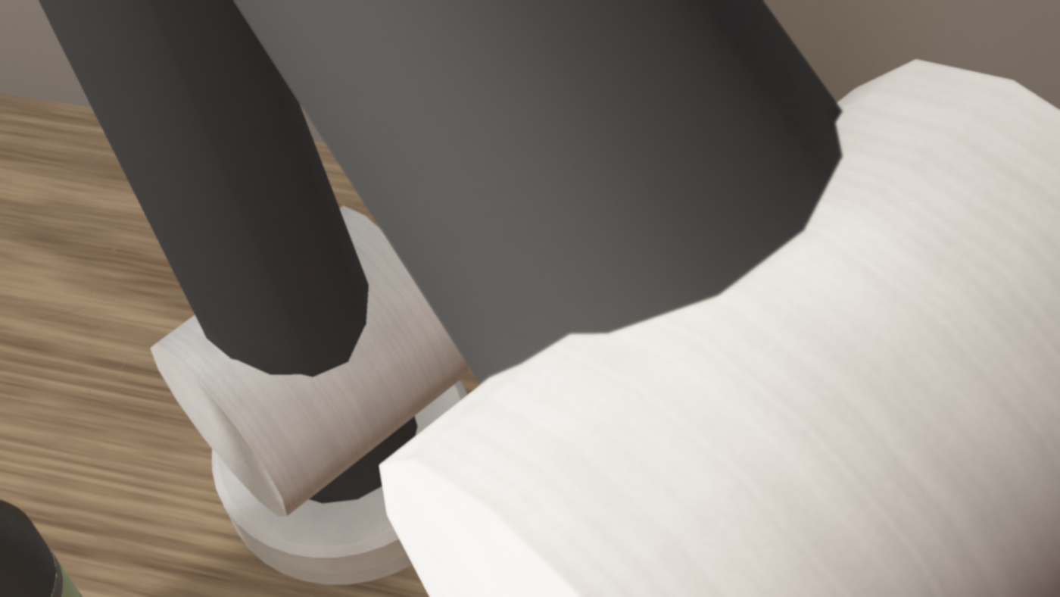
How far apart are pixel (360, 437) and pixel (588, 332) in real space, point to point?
60.0 centimeters.
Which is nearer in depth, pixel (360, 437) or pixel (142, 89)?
Pixel (142, 89).
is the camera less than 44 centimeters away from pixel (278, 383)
No.
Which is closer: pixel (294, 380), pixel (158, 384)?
Pixel (294, 380).
